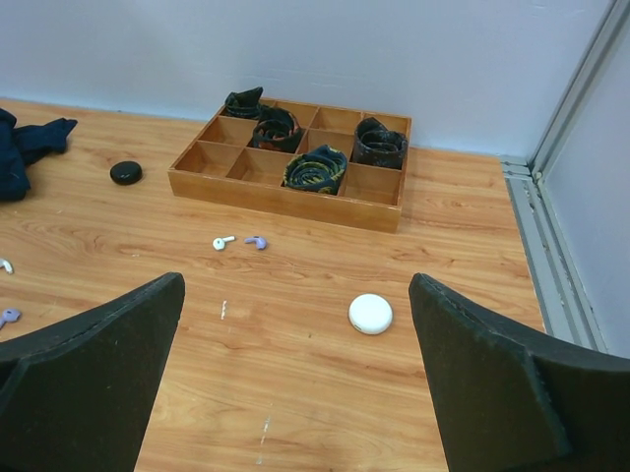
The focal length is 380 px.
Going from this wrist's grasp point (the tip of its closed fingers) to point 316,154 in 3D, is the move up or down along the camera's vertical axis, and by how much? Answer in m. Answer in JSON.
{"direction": "up", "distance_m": 0.139}

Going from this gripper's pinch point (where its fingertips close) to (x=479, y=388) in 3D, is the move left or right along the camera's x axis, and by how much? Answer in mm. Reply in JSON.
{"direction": "right", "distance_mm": 46}

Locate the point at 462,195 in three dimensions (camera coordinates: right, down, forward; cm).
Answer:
(24.2, -6.2, 61.7)

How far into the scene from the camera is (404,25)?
1.994 feet

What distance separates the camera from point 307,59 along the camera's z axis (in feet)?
2.21

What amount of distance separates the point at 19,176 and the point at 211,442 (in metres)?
0.49

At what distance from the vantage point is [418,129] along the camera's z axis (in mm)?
729

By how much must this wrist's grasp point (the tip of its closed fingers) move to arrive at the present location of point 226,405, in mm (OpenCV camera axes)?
(-78, 150, 227)

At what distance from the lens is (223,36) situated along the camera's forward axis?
2.205ft

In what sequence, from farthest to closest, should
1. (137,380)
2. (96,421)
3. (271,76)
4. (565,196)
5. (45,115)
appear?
(45,115) > (271,76) > (565,196) > (137,380) > (96,421)

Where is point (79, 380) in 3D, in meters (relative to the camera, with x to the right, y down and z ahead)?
(-0.052, 0.033, 0.084)

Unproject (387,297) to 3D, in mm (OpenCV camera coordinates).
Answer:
(93, 79, 472)

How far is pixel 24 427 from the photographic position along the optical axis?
0.07 metres

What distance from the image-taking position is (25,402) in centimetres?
6.8

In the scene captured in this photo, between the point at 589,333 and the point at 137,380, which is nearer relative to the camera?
the point at 137,380

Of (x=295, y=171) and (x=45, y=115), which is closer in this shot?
(x=295, y=171)

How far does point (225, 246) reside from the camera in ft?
1.72

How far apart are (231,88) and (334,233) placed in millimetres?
388

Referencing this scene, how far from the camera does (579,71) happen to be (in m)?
0.60

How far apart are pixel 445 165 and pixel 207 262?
0.44 m

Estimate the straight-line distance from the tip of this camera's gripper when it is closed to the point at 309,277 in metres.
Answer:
0.34

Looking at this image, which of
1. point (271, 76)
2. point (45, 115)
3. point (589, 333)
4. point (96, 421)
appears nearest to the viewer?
point (96, 421)

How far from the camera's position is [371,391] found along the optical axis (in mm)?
389

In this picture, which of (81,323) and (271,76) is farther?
(271,76)

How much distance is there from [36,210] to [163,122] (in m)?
0.29

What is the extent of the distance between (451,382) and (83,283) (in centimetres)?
49.2

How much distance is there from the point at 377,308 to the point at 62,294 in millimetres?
381
